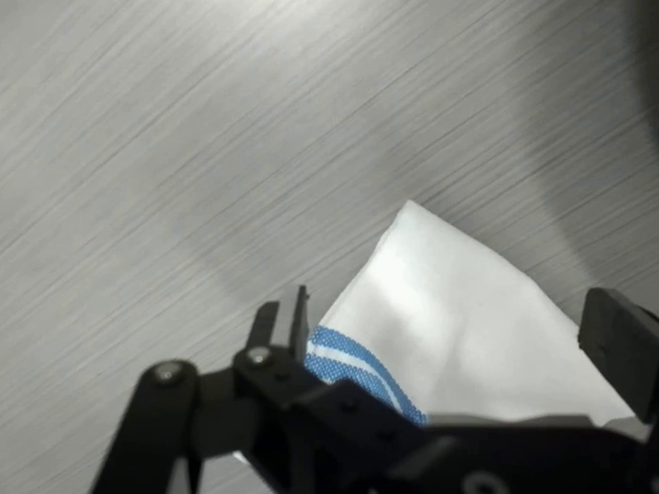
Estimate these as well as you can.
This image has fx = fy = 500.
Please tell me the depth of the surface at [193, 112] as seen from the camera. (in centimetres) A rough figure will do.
24
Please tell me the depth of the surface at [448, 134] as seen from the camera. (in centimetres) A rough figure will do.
22
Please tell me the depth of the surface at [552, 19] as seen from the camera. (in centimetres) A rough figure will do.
20
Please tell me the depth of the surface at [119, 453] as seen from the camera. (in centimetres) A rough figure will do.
9
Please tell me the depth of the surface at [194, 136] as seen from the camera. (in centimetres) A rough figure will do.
24
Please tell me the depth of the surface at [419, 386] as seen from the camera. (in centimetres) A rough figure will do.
22
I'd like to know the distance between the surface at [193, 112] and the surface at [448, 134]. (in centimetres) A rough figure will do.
12
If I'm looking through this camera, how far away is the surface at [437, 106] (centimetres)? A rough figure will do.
22
